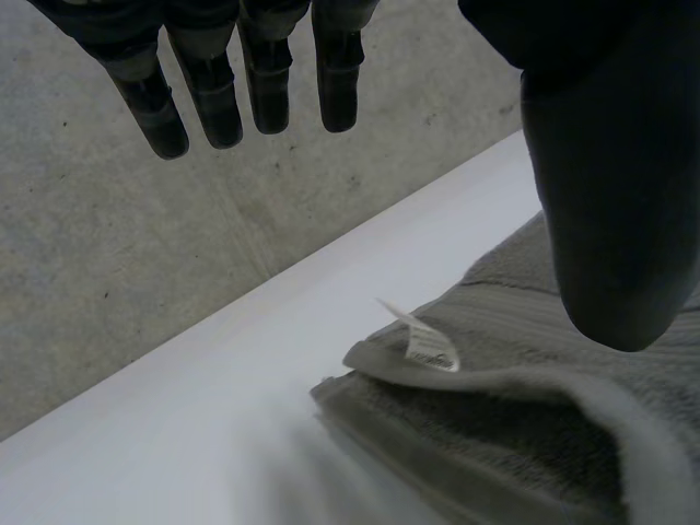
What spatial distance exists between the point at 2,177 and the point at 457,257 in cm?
55.3

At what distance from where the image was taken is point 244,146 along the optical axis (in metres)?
0.66

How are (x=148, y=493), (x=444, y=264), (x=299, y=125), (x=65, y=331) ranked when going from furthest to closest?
(x=299, y=125) → (x=65, y=331) → (x=444, y=264) → (x=148, y=493)

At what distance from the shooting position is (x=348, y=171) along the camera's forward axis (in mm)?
743

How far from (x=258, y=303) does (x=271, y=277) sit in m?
0.09

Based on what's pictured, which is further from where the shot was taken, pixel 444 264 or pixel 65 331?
pixel 65 331

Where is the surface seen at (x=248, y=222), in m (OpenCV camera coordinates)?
(-0.160, -0.068, 0.670)

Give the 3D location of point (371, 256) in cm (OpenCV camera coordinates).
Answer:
(2.7, -1.3, 57.3)

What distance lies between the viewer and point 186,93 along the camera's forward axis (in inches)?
24.00

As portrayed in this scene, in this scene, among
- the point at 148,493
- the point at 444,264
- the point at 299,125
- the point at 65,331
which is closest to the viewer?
the point at 148,493

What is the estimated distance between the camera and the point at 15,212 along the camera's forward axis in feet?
1.75

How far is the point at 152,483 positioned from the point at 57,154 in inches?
17.47

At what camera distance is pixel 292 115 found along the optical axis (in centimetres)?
68.9

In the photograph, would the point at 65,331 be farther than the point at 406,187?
No

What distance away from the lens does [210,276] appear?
649 millimetres

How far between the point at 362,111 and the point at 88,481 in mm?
644

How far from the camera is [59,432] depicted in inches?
19.07

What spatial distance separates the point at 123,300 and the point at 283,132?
347 mm

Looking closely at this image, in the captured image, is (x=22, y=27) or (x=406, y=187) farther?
(x=406, y=187)

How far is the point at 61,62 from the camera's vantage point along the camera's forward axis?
54.2 centimetres

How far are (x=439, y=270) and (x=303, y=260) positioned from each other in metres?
0.32

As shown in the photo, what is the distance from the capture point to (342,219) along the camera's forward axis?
0.74 metres

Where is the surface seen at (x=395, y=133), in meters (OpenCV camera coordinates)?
(0.081, -0.241, 0.782)
